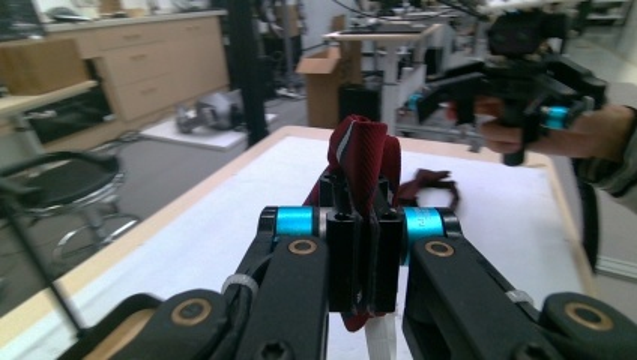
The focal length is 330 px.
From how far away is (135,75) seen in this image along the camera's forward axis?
2.65 meters

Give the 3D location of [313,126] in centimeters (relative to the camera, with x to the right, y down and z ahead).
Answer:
(-4.1, -39.8, 245.1)

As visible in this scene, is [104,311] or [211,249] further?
[211,249]

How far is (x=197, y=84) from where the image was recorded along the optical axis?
126.79 inches

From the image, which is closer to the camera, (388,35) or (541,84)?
(541,84)

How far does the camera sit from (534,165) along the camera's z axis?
57.0cm

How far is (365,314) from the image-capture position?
0.10 metres

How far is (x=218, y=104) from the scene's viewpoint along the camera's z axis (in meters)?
2.43

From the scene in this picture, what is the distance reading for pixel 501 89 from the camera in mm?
291

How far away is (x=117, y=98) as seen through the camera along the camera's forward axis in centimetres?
256.5

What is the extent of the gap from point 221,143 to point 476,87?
2.17m

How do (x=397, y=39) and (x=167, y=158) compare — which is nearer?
(x=397, y=39)

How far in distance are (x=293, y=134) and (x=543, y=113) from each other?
580mm

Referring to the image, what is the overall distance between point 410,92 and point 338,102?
0.65 meters

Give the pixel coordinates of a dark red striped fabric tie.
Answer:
[361, 161]

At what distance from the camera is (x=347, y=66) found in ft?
7.95

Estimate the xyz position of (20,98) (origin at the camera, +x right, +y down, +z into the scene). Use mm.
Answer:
(-1122, -307, 1218)

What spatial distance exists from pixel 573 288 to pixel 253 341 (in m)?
0.41
